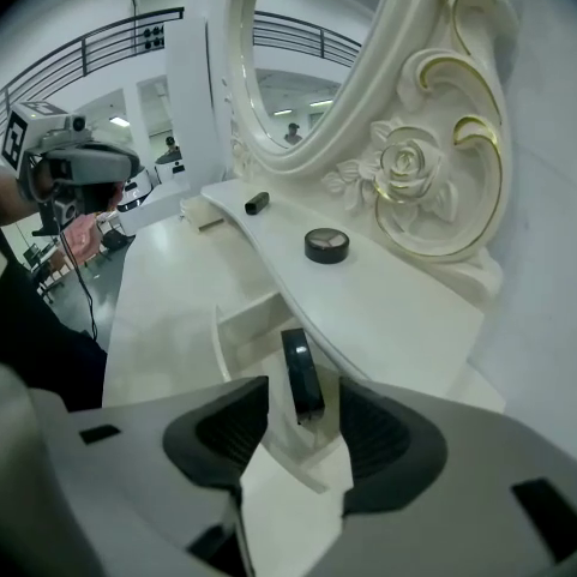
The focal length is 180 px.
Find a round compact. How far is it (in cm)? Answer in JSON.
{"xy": [326, 246], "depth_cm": 18.2}
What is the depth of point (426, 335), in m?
0.125
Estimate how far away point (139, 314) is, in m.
0.268
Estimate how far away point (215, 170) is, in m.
0.996
